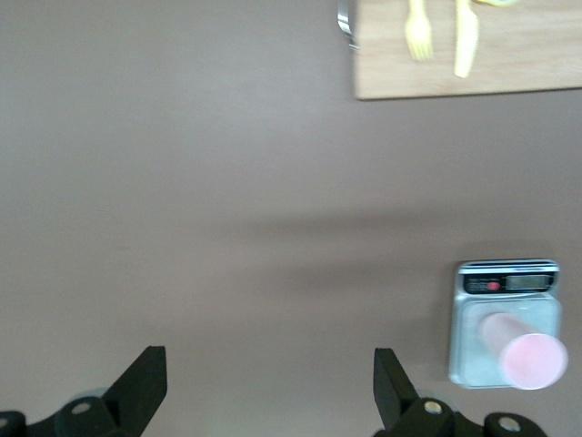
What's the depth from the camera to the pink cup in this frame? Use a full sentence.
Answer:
From the lens, the pink cup is about 42.9 cm away.
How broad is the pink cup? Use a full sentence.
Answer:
A gripper closing on the pink cup needs an opening of about 7.0 cm.
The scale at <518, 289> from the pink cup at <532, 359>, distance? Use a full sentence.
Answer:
A straight line from the scale at <518, 289> to the pink cup at <532, 359> would be 11.0 cm long.
